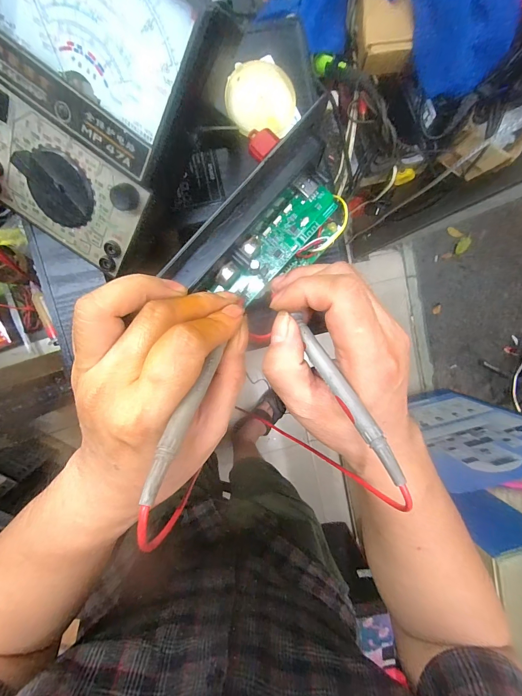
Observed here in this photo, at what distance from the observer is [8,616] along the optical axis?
231 mm

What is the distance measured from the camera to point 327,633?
31.6 centimetres

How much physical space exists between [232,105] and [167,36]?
117mm

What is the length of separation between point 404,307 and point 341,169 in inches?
42.51

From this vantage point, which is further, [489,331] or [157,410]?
[489,331]

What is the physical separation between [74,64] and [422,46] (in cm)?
45.4

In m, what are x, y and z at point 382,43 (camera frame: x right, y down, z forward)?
(0.156, -0.391, 0.415)

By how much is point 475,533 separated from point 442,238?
134.3 cm

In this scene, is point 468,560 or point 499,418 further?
point 499,418

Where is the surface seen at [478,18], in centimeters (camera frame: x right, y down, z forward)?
(26.4, -40.0, 39.1)

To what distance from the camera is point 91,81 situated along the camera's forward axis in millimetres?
170

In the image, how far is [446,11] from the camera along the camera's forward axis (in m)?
0.389

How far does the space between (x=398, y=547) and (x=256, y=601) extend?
17.4cm

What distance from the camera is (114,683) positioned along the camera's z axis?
0.234 meters

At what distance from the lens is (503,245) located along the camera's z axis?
5.633 ft

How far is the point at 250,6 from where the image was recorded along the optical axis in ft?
1.542

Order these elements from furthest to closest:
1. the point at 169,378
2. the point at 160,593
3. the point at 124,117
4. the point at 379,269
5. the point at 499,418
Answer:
the point at 379,269, the point at 499,418, the point at 160,593, the point at 124,117, the point at 169,378

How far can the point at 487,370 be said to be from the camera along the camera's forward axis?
175.5 cm

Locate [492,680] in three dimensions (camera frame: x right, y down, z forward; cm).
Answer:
(17.0, 24.4, 23.7)

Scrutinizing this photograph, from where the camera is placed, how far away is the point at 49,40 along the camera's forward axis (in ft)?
0.538

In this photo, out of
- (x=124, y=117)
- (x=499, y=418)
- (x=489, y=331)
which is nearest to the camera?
(x=124, y=117)

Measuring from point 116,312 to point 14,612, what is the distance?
0.800 feet

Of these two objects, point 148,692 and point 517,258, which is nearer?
point 148,692
